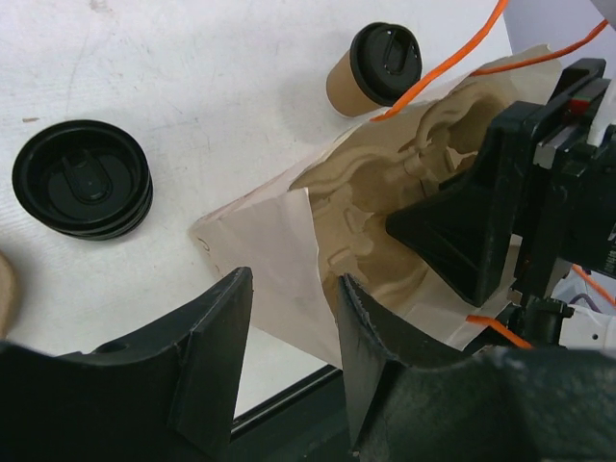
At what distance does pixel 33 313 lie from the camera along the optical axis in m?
0.33

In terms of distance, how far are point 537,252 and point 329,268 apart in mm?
129

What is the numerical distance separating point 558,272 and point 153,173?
34.8 cm

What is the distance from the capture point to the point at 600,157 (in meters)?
0.14

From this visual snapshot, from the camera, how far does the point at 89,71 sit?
13.97 inches

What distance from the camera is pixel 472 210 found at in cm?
18.8

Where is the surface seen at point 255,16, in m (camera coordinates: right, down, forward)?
(-0.058, -0.252, 0.432)

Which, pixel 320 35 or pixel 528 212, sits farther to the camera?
pixel 320 35

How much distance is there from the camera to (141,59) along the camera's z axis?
1.233 ft

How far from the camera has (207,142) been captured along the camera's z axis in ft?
1.32

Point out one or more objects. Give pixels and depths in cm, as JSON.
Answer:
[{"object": "takeout coffee", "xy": [375, 67], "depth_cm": 37.9}, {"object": "paper bag", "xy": [270, 250], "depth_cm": 20.4}]

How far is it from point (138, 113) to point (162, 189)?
7.8cm

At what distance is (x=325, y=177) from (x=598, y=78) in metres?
0.13

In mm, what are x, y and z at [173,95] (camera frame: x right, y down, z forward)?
(-137, -144, 389)

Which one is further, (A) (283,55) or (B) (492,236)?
(A) (283,55)

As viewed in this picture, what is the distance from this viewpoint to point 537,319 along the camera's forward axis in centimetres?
45.3

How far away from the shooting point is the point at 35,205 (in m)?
0.26

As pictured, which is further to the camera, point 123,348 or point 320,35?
point 320,35
